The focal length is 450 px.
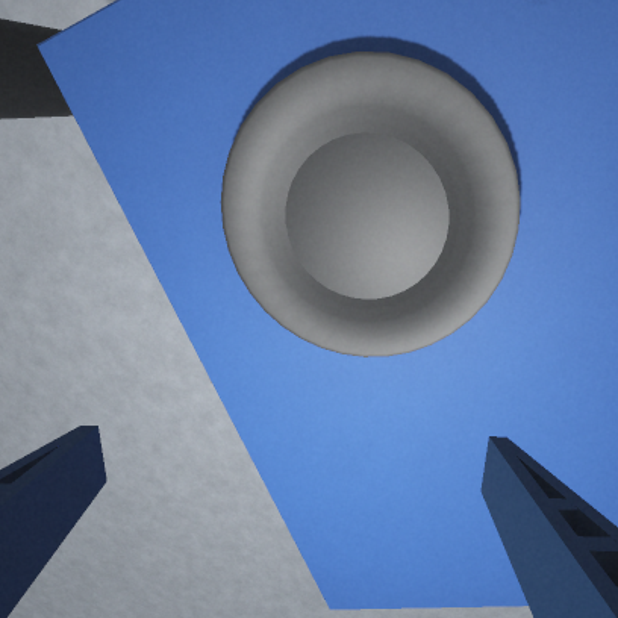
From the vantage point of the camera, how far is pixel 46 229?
1443 mm

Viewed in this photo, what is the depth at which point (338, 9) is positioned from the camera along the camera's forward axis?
0.313m

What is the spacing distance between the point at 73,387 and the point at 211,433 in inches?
21.24

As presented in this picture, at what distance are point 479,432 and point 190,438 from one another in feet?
4.713

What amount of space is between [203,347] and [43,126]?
1.172 meters

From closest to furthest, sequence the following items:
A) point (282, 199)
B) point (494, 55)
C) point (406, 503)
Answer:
point (494, 55), point (282, 199), point (406, 503)

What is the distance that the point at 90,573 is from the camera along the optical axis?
2227mm

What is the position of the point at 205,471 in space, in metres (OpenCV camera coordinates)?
(-0.398, 0.632, 1.724)

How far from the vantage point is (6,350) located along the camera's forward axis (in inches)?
67.07

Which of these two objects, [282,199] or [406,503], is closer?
[282,199]

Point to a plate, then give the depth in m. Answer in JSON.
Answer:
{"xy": [370, 203], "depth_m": 0.353}

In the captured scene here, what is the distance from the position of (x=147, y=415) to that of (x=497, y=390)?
152.2 centimetres

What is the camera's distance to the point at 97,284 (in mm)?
1480

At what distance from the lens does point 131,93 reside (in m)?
0.371

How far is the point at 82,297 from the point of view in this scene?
4.979 feet

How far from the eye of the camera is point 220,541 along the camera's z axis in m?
1.882

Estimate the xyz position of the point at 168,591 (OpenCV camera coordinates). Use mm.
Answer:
(-678, 1374, 2137)
